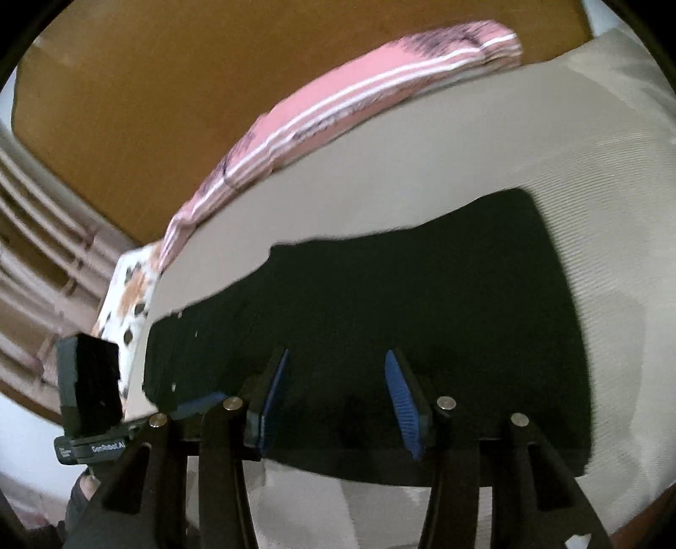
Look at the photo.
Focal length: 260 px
How far into the scene is the floral pillow at (131, 296), counting from the camera? No need to be exact.
Around 66 cm.
Which is further off, pixel (439, 279) or pixel (221, 226)?
I'd go with pixel (221, 226).
Pixel (528, 407) nearer to the lens than the pants at (401, 296)?
yes
